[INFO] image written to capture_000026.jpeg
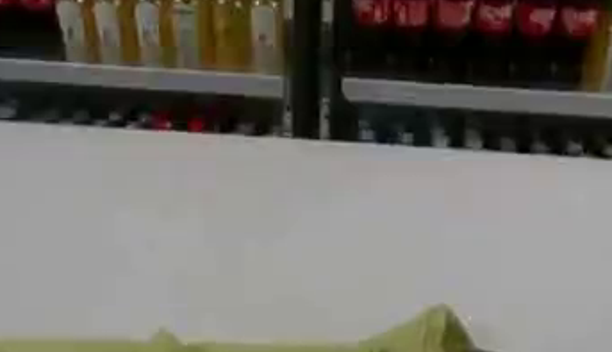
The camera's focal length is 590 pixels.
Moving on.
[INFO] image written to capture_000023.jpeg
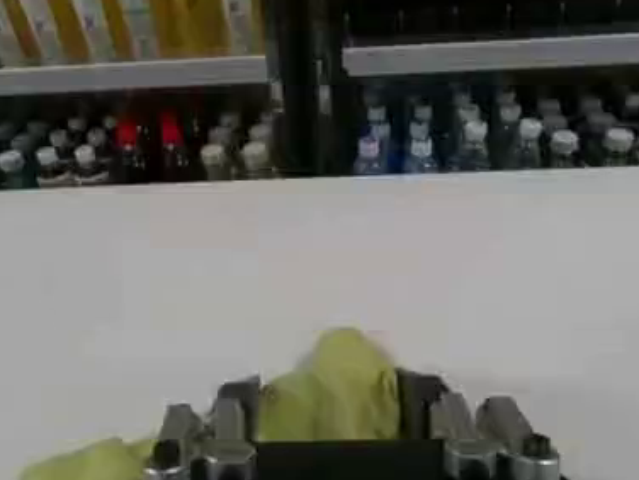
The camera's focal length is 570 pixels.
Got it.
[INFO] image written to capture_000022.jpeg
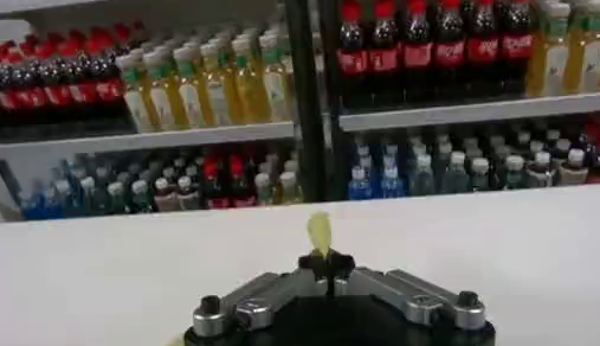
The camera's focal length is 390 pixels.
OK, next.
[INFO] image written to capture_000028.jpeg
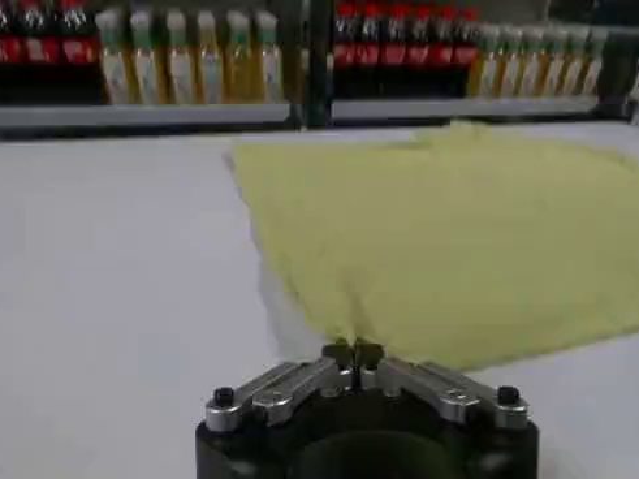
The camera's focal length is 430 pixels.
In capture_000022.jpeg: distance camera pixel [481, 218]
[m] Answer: 0.396 meters
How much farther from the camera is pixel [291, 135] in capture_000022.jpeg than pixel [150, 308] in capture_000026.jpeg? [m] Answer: 0.592 meters
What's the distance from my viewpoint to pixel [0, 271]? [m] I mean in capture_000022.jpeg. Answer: 0.434 meters
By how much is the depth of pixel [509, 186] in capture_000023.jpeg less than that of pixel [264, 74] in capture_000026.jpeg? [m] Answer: 0.769 meters
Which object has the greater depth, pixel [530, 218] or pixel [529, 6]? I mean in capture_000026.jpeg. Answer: pixel [529, 6]
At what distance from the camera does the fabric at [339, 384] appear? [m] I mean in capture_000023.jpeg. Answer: 0.221 meters
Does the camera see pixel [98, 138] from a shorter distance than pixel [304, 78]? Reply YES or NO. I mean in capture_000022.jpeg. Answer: NO
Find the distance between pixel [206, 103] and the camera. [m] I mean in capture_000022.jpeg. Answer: 0.987 meters
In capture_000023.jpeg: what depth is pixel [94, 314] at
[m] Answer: 0.274 meters
